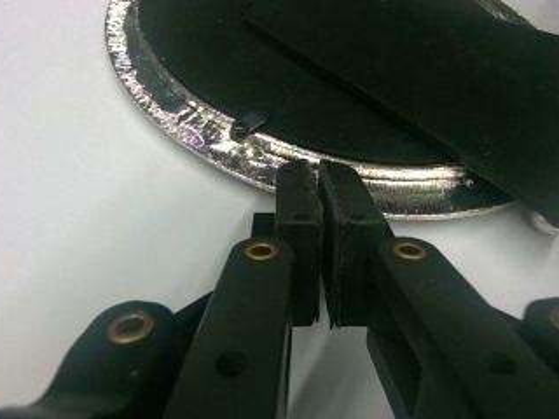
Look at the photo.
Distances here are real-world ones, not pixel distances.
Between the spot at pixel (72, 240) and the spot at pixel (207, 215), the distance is four centimetres.
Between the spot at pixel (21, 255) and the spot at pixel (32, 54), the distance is eight centimetres.
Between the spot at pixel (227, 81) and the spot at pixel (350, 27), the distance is five centimetres.
